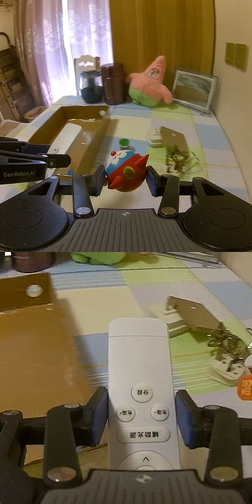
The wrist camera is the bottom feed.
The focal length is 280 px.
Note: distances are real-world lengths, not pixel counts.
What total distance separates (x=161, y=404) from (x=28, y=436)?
80mm

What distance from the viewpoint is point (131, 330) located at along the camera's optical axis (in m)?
0.172

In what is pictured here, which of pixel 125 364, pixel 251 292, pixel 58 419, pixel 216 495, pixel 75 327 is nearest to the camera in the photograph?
pixel 216 495

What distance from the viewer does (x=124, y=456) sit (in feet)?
0.467

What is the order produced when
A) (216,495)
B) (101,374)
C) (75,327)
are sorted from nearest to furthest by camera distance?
(216,495) → (101,374) → (75,327)

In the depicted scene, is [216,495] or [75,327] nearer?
[216,495]

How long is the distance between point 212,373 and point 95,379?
0.548 ft

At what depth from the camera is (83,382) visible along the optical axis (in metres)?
0.312

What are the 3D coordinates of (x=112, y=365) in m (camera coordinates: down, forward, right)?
(-0.007, 0.162, -0.008)

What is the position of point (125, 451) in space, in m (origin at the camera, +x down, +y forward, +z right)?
(0.039, 0.143, -0.001)

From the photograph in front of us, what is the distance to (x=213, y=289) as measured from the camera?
56.3 centimetres

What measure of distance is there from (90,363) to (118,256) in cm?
30.8

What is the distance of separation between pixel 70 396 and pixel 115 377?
8.04 inches

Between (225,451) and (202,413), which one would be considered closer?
(225,451)

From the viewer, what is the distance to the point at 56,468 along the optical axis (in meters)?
0.069

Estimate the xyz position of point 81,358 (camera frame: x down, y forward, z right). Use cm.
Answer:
(-2.8, 40.1, -6.5)

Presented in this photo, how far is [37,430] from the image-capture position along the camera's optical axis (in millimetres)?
95

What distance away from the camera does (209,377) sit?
390 millimetres

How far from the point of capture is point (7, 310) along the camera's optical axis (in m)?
0.457

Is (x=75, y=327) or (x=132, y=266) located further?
(x=132, y=266)

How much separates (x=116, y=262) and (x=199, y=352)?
310mm

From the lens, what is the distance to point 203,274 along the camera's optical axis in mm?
607

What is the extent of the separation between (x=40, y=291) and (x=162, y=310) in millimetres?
217
